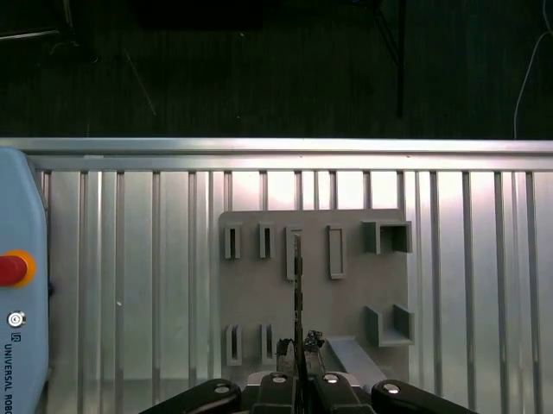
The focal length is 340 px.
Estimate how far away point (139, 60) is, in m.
1.173
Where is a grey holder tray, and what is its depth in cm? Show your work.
Pixel: (354, 249)
Opposite edges: (221, 298), (406, 295)
Size in the image = √((406 − 221)² + (298 − 295)²) = 185 px
Real size ≈ 20.6 cm
Distance from the camera = focal length × real size / size in the image = 340 × 20.6 / 185 = 37.9 cm
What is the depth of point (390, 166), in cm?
39.5
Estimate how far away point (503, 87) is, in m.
1.271
